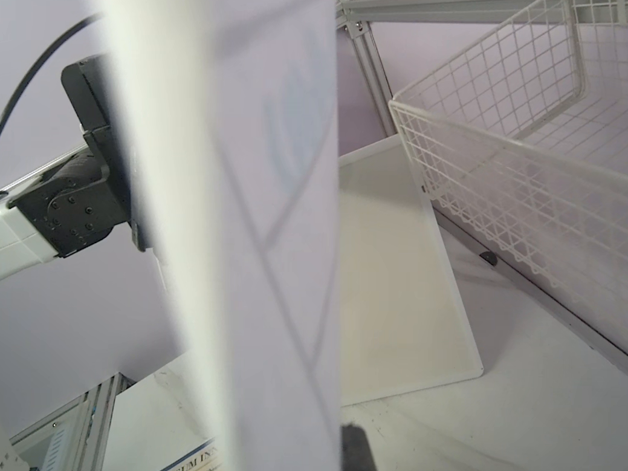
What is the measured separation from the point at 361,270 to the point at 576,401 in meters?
0.28

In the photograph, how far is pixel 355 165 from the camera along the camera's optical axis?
455 millimetres

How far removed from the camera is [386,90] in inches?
29.65

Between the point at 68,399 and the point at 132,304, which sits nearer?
the point at 132,304

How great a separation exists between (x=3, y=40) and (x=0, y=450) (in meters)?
0.52

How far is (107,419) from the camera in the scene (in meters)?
0.79

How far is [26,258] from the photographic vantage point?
0.35 m

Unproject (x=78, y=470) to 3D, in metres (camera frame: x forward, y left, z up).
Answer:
(0.725, 0.397, -0.370)

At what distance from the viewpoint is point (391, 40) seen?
63.7cm

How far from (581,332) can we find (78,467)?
814 millimetres

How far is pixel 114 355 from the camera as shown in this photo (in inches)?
34.16

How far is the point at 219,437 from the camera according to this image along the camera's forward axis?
0.162 feet

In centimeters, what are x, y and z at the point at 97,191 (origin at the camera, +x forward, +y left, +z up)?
(32.3, 16.7, 3.3)

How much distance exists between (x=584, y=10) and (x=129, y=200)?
36.0cm

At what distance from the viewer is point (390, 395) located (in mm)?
558

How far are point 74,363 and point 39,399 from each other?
0.10 metres

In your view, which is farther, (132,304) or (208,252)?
(132,304)

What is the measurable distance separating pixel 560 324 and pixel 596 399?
101mm

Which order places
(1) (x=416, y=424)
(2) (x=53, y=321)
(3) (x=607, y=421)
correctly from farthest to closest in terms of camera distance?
(2) (x=53, y=321) > (1) (x=416, y=424) > (3) (x=607, y=421)

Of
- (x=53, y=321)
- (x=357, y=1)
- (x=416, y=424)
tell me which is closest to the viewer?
(x=416, y=424)

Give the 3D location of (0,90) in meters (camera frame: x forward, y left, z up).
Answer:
(0.628, 0.469, 0.205)

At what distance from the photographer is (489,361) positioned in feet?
1.74

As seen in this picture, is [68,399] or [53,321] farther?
[68,399]
